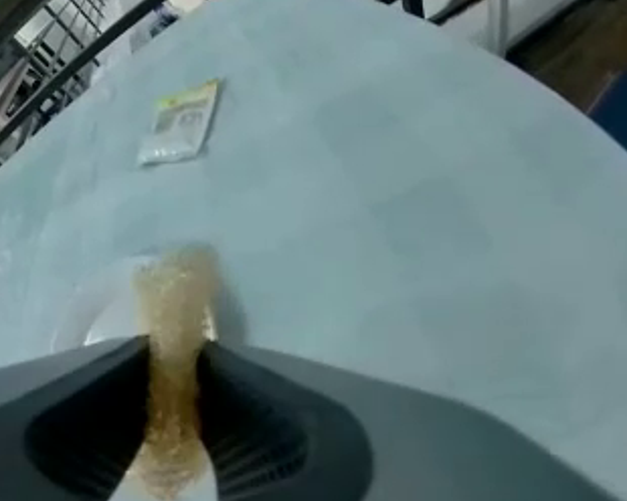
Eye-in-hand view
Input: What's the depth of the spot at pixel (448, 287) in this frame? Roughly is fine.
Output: 0.17 m
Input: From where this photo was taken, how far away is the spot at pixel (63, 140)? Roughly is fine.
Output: 0.36 m
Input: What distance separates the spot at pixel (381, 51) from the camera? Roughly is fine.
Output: 0.25 m
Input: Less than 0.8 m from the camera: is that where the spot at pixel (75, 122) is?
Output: yes
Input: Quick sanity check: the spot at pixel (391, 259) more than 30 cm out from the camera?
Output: no
